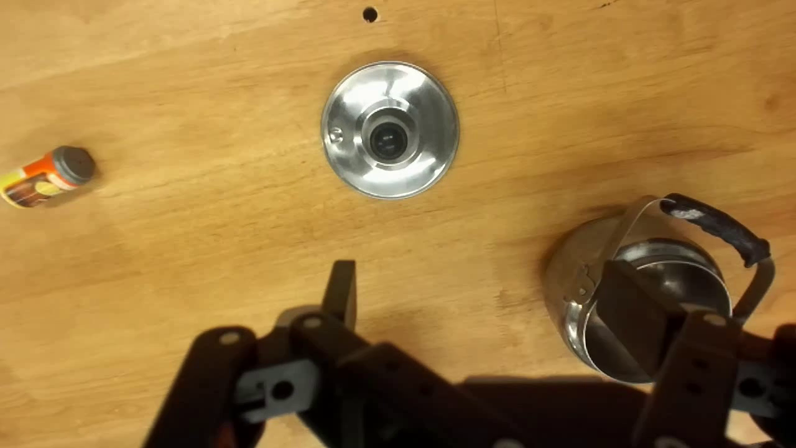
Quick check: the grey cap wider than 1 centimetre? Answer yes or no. yes
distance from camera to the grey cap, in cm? About 31.1 centimetres.
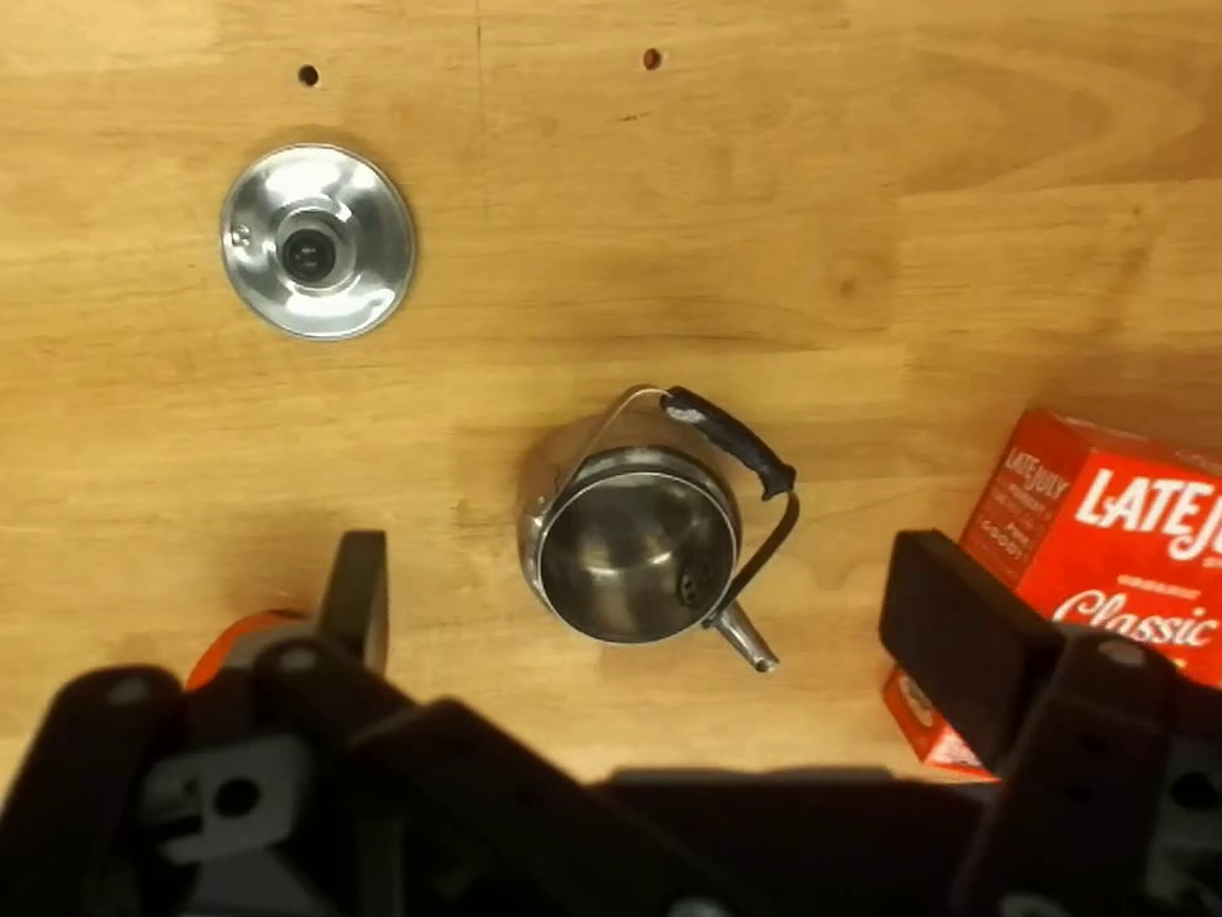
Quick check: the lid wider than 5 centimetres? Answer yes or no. yes
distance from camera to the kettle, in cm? About 48.6 centimetres.
